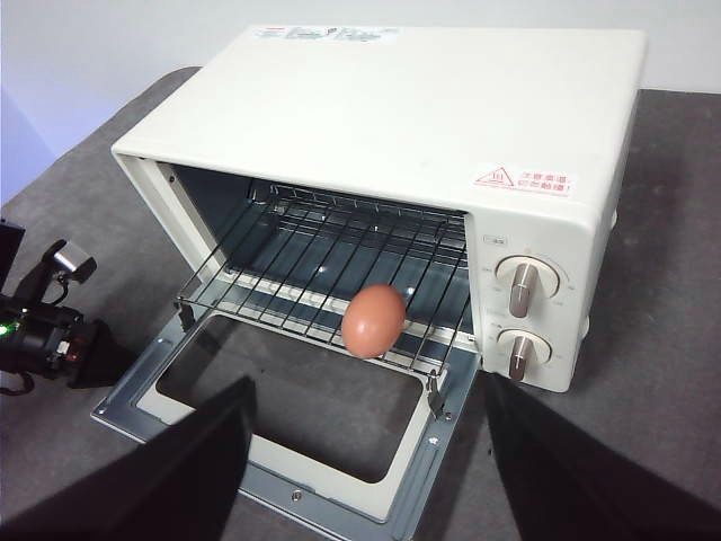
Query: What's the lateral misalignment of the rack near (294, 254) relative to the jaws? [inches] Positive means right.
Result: -3.2
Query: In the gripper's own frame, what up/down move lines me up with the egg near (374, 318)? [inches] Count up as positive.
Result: -3.8
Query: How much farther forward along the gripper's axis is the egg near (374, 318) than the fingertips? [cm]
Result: 22.8
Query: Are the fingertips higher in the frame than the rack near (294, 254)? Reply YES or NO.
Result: NO
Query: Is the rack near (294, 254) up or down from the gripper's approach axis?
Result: down
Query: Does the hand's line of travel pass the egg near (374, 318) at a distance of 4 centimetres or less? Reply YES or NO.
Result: NO
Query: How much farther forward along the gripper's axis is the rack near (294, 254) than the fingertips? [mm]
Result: 416
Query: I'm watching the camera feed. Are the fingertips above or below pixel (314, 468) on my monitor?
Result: above
